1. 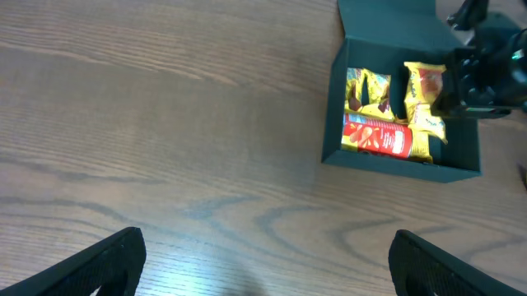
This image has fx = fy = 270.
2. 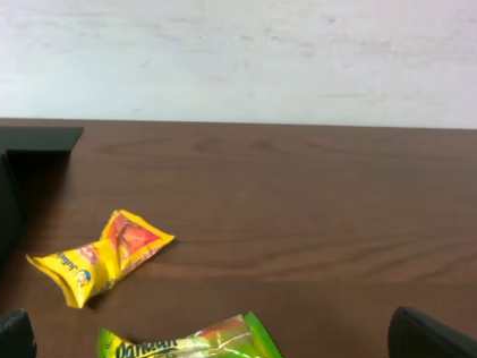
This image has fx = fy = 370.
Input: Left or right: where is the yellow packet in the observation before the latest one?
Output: right
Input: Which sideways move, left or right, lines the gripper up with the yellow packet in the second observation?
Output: left
